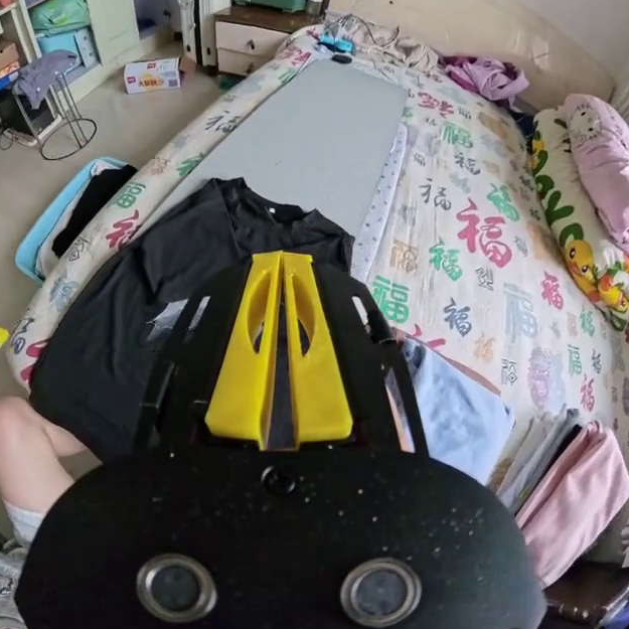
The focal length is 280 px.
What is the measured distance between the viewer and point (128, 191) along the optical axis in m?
0.558

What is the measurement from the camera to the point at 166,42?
1.476 m

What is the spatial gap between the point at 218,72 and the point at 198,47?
0.235 metres

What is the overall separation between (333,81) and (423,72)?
0.633 metres

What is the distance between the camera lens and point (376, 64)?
1002 mm

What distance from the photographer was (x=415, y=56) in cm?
103.0

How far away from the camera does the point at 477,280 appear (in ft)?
2.178

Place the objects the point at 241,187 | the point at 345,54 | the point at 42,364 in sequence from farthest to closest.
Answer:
1. the point at 345,54
2. the point at 241,187
3. the point at 42,364

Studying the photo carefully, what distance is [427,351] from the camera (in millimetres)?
472

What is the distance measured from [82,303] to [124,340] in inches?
4.96

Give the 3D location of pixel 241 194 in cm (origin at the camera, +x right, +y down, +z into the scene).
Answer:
(-16.3, -26.7, 58.2)

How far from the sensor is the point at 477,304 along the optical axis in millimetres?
640

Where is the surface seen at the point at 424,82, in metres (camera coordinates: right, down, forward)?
(0.586, -1.094, 1.033)

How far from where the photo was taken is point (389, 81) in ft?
3.151

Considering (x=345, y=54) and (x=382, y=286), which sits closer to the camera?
(x=382, y=286)

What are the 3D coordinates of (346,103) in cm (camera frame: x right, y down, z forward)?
(13.7, -73.8, 82.4)

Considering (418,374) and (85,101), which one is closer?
(418,374)

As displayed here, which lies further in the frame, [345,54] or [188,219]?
[345,54]

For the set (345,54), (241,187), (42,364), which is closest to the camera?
(42,364)

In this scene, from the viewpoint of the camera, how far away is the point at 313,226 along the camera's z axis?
1.937 ft

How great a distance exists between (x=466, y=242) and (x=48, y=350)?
100.7cm

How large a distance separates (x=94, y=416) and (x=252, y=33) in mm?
1830

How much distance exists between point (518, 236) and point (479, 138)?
0.506m
